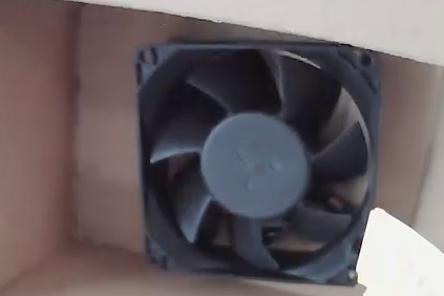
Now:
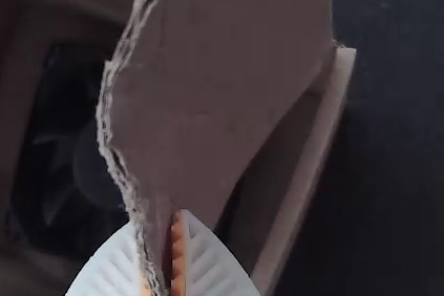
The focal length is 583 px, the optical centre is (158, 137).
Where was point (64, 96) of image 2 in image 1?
[172, 104]
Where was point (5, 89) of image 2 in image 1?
[92, 93]
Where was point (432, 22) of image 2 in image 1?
out of view
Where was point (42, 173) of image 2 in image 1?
[170, 187]
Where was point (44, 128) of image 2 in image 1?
[160, 143]
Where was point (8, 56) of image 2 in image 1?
[83, 55]
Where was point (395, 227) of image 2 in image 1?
out of view
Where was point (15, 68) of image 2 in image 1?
[95, 68]
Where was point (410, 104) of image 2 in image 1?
out of view
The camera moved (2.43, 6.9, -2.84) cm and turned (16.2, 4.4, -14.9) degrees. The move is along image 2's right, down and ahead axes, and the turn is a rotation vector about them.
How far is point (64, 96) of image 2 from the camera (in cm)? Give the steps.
Match in image 1: (172, 104)
Lens distortion: small
With the camera's turn undone = (172, 104) rotated by (-16.2, -4.4, 14.9) degrees = (114, 268)
Shift in y = 268 − 96 = 172 px
Pixels from centre = 268 − 137 = 131 px
Depth = (focal length × move down − pixels from centre × move ahead) ÷ shift = (583 × 6.9 − 131 × (-2.84)) ÷ 172 = (4022.7 − (-372.04)) ÷ 172 = 4394.74 ÷ 172 = 25.6 cm
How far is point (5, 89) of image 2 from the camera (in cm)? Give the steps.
Match in image 1: (92, 93)
Lens distortion: too large to triangulate
Depth by eye ≈ 29.0 cm
